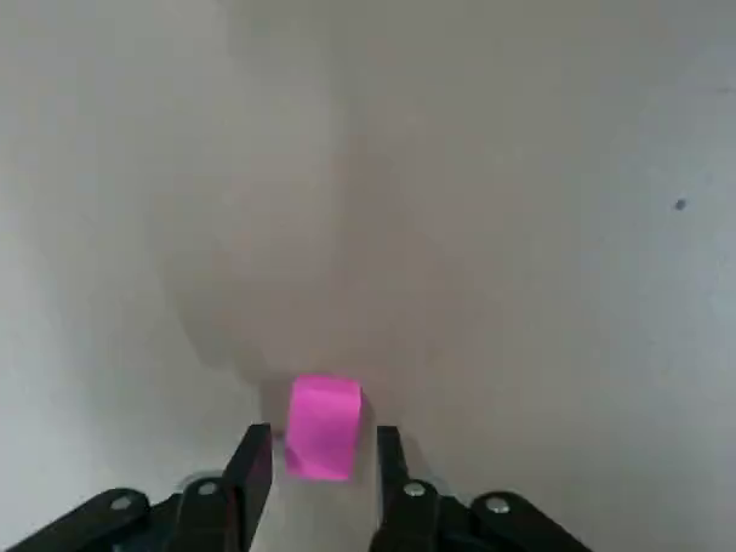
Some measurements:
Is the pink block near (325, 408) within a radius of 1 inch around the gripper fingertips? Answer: Yes
